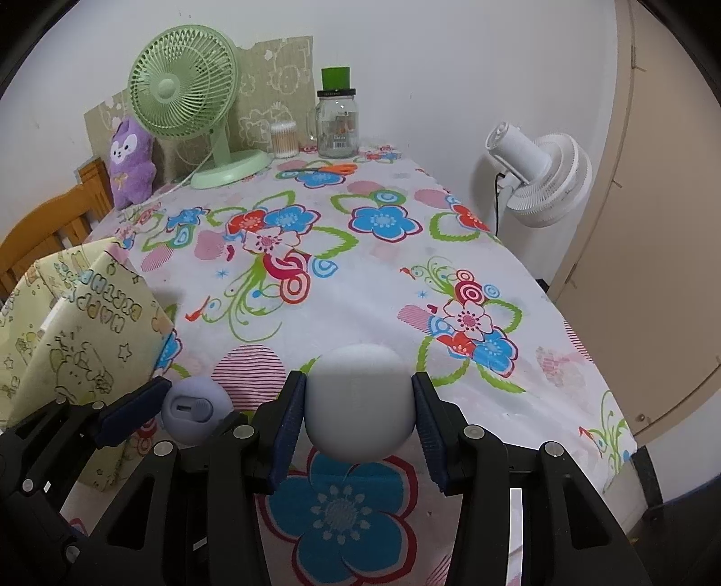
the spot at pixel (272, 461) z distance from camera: 68 mm
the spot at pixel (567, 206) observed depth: 455 mm
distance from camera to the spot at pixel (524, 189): 555 mm
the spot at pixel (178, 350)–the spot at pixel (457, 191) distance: 794 mm
